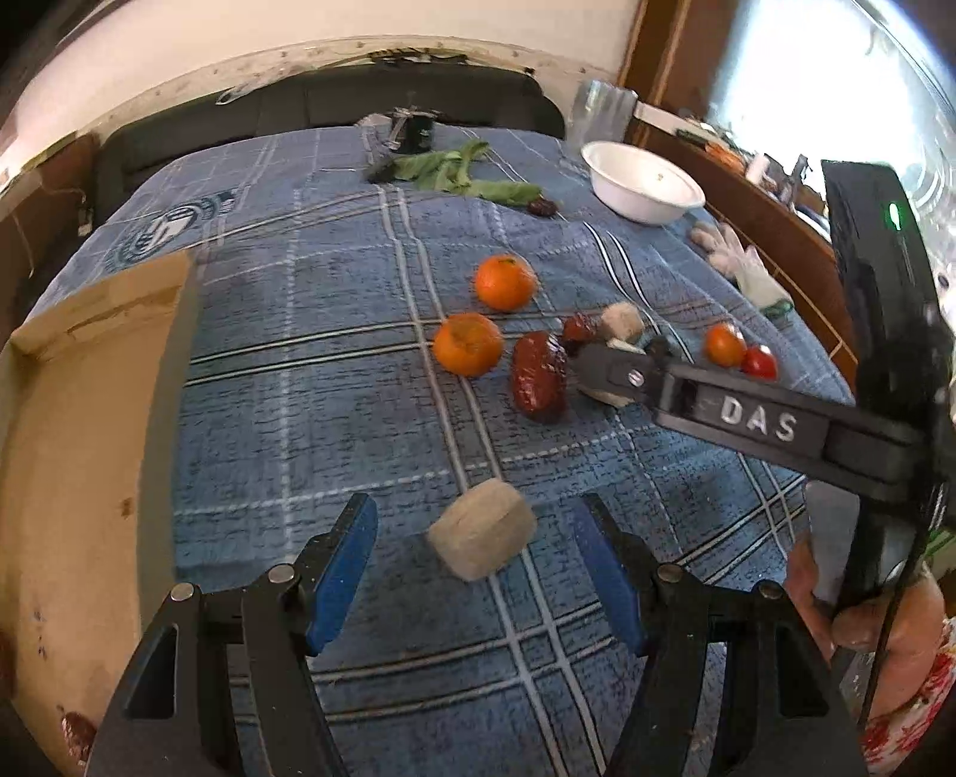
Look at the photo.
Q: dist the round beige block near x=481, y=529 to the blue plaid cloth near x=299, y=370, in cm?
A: 11.8cm
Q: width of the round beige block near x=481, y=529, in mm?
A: 35mm
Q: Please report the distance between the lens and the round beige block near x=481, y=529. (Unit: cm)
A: 11.1cm
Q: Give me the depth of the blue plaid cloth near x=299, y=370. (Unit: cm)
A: 16.6cm
